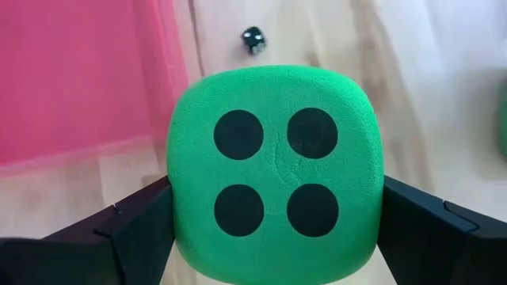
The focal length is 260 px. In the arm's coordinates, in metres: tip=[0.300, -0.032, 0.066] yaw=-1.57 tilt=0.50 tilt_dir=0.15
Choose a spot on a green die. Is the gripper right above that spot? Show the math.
Green die: pixel (275, 159)
Going straight down, the gripper lands at: (276, 185)
Error right in the image ≈ -0.001 m
Error up in the image ≈ 0.010 m
Image right, in the arm's axes = (cos(yaw), sin(yaw)) = (cos(-1.57), sin(-1.57)) = (0.001, -1.000)
Image up, in the arm's axes = (-sin(yaw), cos(yaw)) = (1.000, 0.001)
Move = error right × image right + error up × image up = -0.001 × (0.001, -1.000) + 0.010 × (1.000, 0.001) = (0.010, 0.001) m
New position = tip + move = (0.300, -0.032) + (0.010, 0.001) = (0.310, -0.031) m
Length of the move = √(0.010² + 0.001²) = 0.010 m
Lined up (within 0.02 m)? 0.010 < 0.02, so yes
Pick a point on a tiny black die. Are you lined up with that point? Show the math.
Tiny black die: pixel (254, 40)
Going straight down, the gripper lands at: (276, 185)
Error right in the image ≈ -0.014 m
Error up in the image ≈ 0.098 m
Image right, in the arm's axes = (cos(yaw), sin(yaw)) = (cos(-1.57), sin(-1.57)) = (0.001, -1.000)
Image up, in the arm's axes = (-sin(yaw), cos(yaw)) = (1.000, 0.001)
Move = error right × image right + error up × image up = -0.014 × (0.001, -1.000) + 0.098 × (1.000, 0.001) = (0.098, 0.014) m
New position = tip + move = (0.300, -0.032) + (0.098, 0.014) = (0.398, -0.018) m
Length of the move = √(0.098² + 0.014²) = 0.099 m
Lined up (within 0.02 m)? 0.099 ≥ 0.02, so no
